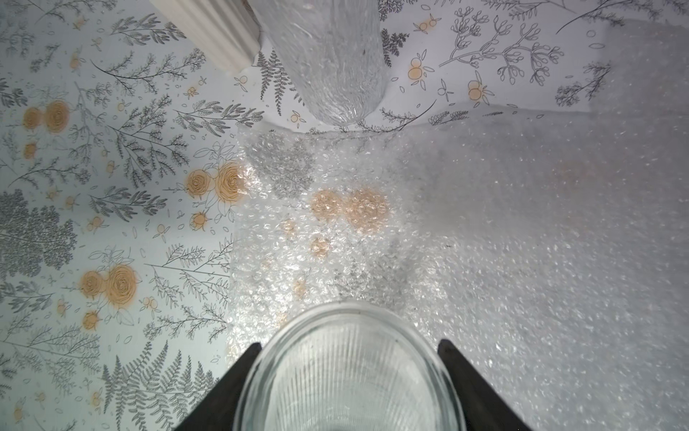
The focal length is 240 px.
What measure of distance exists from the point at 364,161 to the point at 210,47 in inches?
6.94

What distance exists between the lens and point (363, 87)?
0.197m

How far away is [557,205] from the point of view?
19.8 cm

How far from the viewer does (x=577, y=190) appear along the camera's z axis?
0.643ft

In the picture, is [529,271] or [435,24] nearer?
[529,271]

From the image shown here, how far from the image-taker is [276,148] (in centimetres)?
24.9

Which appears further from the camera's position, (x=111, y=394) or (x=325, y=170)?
(x=111, y=394)

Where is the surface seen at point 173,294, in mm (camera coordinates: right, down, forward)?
(-188, 77, 259)

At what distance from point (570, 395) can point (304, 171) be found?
0.920 feet

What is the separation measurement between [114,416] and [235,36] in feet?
1.286

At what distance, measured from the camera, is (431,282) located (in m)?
0.216

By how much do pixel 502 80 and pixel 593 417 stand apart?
0.262m

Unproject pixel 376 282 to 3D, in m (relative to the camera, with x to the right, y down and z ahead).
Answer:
(0.027, 0.056, 0.224)

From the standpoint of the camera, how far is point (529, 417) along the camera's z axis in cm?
19.2

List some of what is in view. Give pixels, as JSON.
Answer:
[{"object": "vase", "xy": [347, 372]}]

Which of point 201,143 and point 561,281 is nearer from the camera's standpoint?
point 561,281

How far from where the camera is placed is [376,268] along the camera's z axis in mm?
225

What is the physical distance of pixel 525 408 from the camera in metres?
0.193
